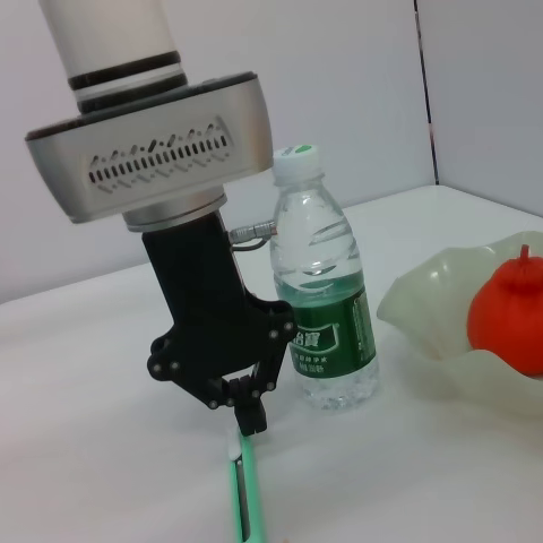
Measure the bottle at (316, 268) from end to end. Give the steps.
Real span ≈ 18.0 cm
Edges: (296, 147), (341, 409)
Span in the image = √((341 - 296)² + (409 - 147)²) = 266 px
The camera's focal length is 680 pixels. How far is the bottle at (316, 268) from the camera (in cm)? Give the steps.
Depth = focal length × real span / span in the image = 680 × 18.0 / 266 = 46.0 cm
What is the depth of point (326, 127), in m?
0.901
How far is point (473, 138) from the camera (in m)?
0.862
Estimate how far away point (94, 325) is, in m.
0.692
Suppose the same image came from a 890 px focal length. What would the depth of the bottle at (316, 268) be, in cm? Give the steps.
Depth = focal length × real span / span in the image = 890 × 18.0 / 266 = 60.2 cm
